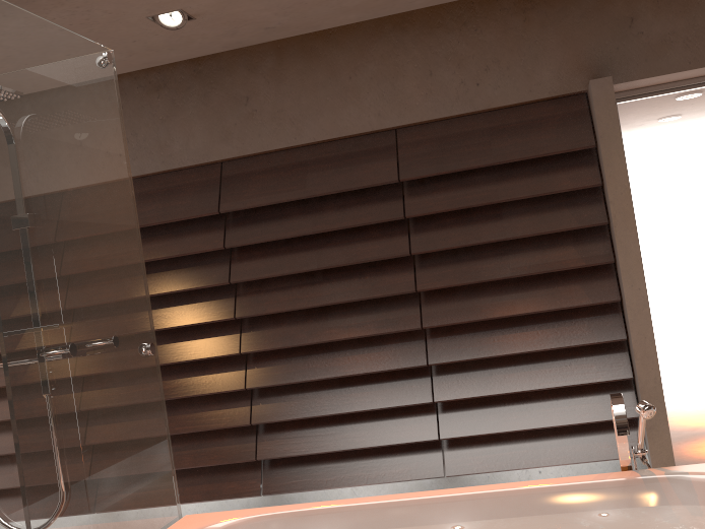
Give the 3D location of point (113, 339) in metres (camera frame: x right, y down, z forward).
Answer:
(-0.78, 0.25, 2.94)

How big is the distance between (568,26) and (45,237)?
9.49 ft

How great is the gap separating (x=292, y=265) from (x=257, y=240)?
228 mm

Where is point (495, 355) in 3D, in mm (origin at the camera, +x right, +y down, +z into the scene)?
(710, 454, 4480)

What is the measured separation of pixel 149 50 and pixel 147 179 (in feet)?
2.91

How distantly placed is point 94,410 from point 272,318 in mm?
2094

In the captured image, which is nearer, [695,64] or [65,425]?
[65,425]

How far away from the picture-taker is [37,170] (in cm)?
265

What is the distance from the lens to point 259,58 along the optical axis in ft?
15.8

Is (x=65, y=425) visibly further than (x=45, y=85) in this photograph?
No

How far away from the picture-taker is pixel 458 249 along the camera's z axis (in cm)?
461

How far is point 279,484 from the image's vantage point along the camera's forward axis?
476 centimetres

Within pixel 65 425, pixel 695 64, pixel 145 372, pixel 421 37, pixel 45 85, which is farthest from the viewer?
pixel 421 37

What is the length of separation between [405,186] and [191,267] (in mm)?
1247

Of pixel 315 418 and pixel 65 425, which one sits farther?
pixel 315 418

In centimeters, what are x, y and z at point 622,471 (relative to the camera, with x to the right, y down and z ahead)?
(87, 66, 289)

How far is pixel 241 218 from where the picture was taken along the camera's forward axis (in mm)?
4844

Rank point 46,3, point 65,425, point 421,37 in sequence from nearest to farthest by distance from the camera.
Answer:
point 65,425 → point 46,3 → point 421,37

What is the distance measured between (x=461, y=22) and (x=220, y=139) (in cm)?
141

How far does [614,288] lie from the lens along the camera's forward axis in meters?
4.38

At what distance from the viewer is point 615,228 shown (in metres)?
4.18

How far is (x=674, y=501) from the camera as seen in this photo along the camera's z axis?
2741mm

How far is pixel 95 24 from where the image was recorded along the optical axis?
3879 millimetres
